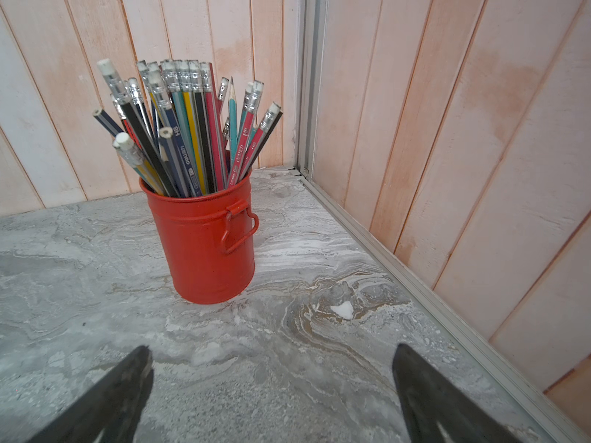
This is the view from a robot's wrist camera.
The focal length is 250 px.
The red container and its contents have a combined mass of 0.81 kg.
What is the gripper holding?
The gripper isn't holding anything.
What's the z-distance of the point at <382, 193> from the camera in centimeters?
37.2 cm
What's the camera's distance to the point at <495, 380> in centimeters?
21.4 cm
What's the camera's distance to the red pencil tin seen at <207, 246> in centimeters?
20.1 cm
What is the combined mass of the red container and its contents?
0.81 kg
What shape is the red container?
A tapered cylinder, like a bucket
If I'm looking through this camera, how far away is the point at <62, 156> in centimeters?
36.3 cm
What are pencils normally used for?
Writing and drawing
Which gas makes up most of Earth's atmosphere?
Nitrogen
